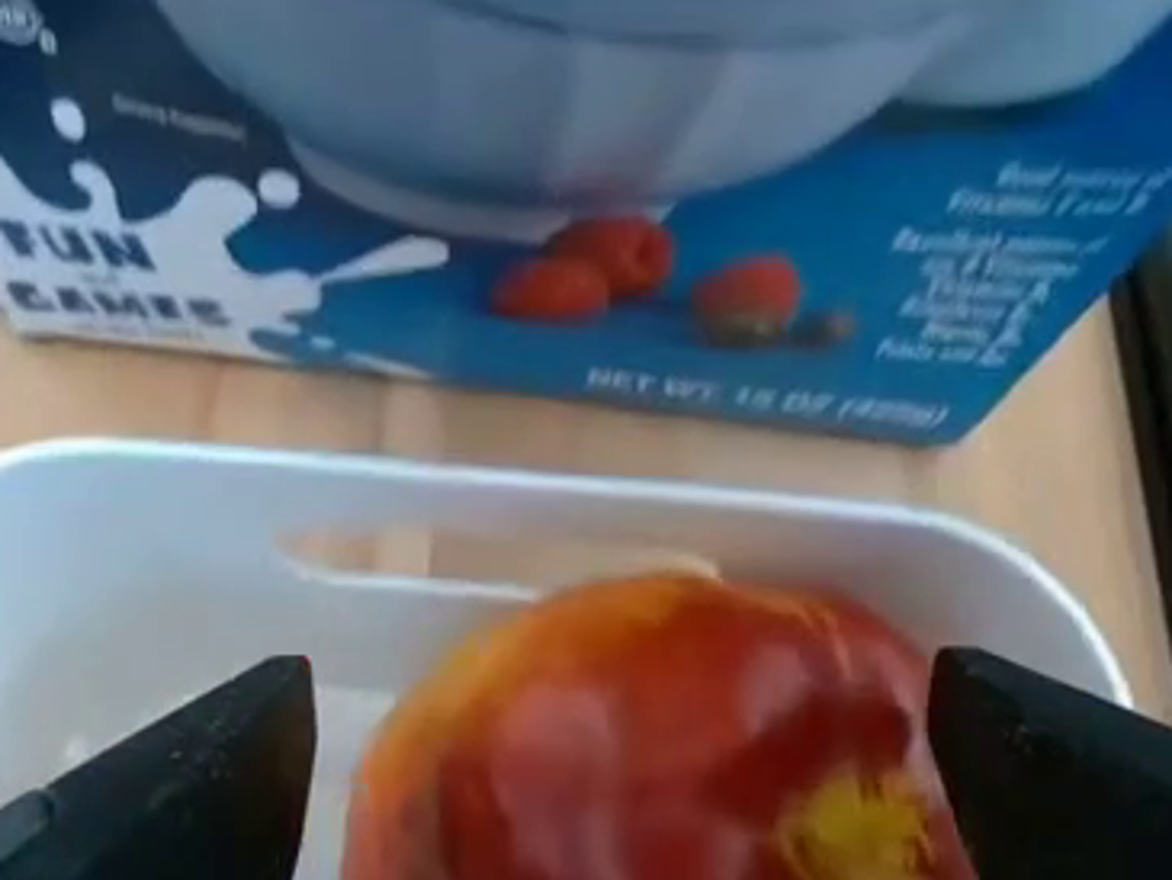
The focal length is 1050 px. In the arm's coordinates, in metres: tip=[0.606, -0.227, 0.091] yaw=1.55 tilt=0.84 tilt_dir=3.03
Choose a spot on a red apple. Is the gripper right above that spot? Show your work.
Red apple: at (679, 801)
Spot straight below the gripper: (614, 711)
Error right in the image ~ 0.002 m
Error up in the image ~ -0.012 m
Image right, in the arm's axes = (cos(yaw), sin(yaw)) = (cos(1.55), sin(1.55)) = (0.021, 1.000)
Image up, in the arm's axes = (-sin(yaw), cos(yaw)) = (-1.000, 0.021)
Move = error right * image right + error up * image up = 0.002 * (0.021, 1.000) + (-0.012) * (-1.000, 0.021) = (0.012, 0.002) m
New position = tip + move = (0.606, -0.227) + (0.012, 0.002) = (0.618, -0.225) m
Distance to move = sqrt(0.012**2 + 0.002**2) = 0.012 m
Lined up (within 0.02 m)? 0.012 < 0.02, so yes
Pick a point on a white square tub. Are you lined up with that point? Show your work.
White square tub: at (133, 489)
Spot straight below the gripper: (614, 711)
Error right in the image ~ -0.054 m
Error up in the image ~ 0.024 m
Image right, in the arm's axes = (cos(yaw), sin(yaw)) = (cos(1.55), sin(1.55)) = (0.021, 1.000)
Image up, in the arm's axes = (-sin(yaw), cos(yaw)) = (-1.000, 0.021)
Move = error right * image right + error up * image up = -0.054 * (0.021, 1.000) + 0.024 * (-1.000, 0.021) = (-0.025, -0.053) m
New position = tip + move = (0.606, -0.227) + (-0.025, -0.053) = (0.581, -0.280) m
Distance to move = sqrt((-0.025)**2 + (-0.053)**2) = 0.059 m
Lined up (within 0.02 m)? 0.059 >= 0.02, so no
